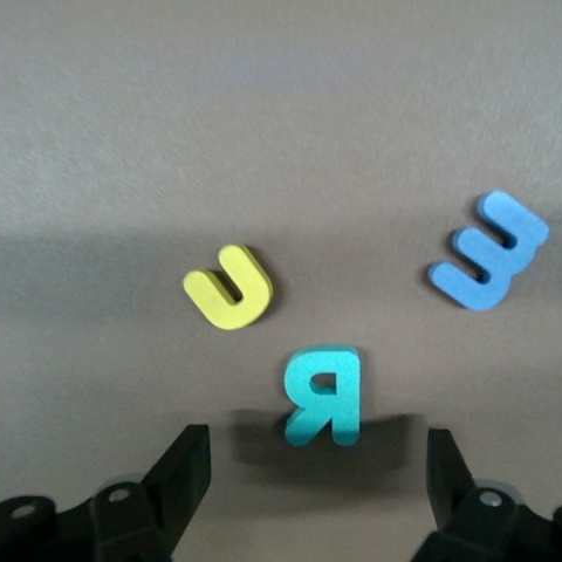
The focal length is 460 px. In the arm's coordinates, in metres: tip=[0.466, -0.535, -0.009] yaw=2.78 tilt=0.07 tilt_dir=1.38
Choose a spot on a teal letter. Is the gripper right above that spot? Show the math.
Teal letter: at (322, 396)
Spot straight below the gripper: (318, 455)
Offset right in the picture ~ 0.002 m
Offset up in the picture ~ 0.025 m
Picture right, in the arm's axes = (cos(yaw), sin(yaw)) = (cos(2.78), sin(2.78)) = (-0.935, 0.354)
Picture up, in the arm's axes = (-sin(yaw), cos(yaw)) = (-0.354, -0.935)
Move = offset right * picture right + offset up * picture up = 0.002 * (-0.935, 0.354) + 0.025 * (-0.354, -0.935) = (-0.011, -0.023) m
Goal = tip + move = (0.466, -0.535) + (-0.011, -0.023) = (0.455, -0.558) m
Distance to move = sqrt((-0.011)**2 + (-0.023)**2) = 0.025 m
Lined up (within 0.02 m)? 0.025 >= 0.02, so no
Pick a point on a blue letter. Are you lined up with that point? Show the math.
Blue letter: at (489, 249)
Spot straight below the gripper: (318, 455)
Offset right in the picture ~ 0.057 m
Offset up in the picture ~ 0.074 m
Picture right, in the arm's axes = (cos(yaw), sin(yaw)) = (cos(2.78), sin(2.78)) = (-0.935, 0.354)
Picture up, in the arm's axes = (-sin(yaw), cos(yaw)) = (-0.354, -0.935)
Move = offset right * picture right + offset up * picture up = 0.057 * (-0.935, 0.354) + 0.074 * (-0.354, -0.935) = (-0.079, -0.049) m
Goal = tip + move = (0.466, -0.535) + (-0.079, -0.049) = (0.387, -0.584) m
Distance to move = sqrt((-0.079)**2 + (-0.049)**2) = 0.093 m
Lined up (within 0.02 m)? 0.093 >= 0.02, so no
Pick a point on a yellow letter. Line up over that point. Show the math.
Yellow letter: at (244, 308)
Spot straight below the gripper: (318, 455)
Offset right in the picture ~ -0.023 m
Offset up in the picture ~ 0.057 m
Picture right, in the arm's axes = (cos(yaw), sin(yaw)) = (cos(2.78), sin(2.78)) = (-0.935, 0.354)
Picture up, in the arm's axes = (-sin(yaw), cos(yaw)) = (-0.354, -0.935)
Move = offset right * picture right + offset up * picture up = -0.023 * (-0.935, 0.354) + 0.057 * (-0.354, -0.935) = (0.001, -0.061) m
Goal = tip + move = (0.466, -0.535) + (0.001, -0.061) = (0.467, -0.596) m
Distance to move = sqrt(0.001**2 + (-0.061)**2) = 0.061 m
Lined up before the move (within 0.02 m)? 0.061 >= 0.02, so no
